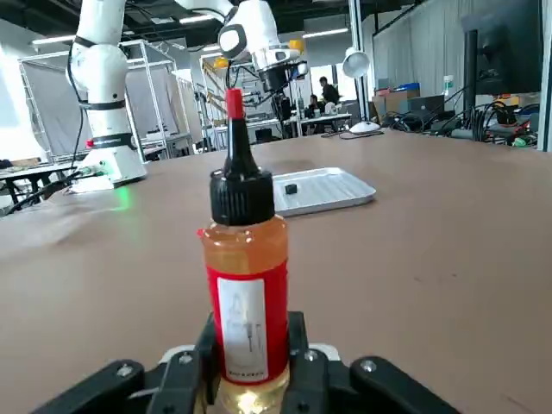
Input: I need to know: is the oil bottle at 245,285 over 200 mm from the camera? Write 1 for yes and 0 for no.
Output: 0
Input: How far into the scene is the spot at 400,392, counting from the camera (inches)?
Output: It's 3.5 in away.
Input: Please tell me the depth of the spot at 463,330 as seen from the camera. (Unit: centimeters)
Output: Depth: 20.5 cm.
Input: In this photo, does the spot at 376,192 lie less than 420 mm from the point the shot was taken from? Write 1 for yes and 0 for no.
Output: 0
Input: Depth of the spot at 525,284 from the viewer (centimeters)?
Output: Estimated at 24.0 cm.
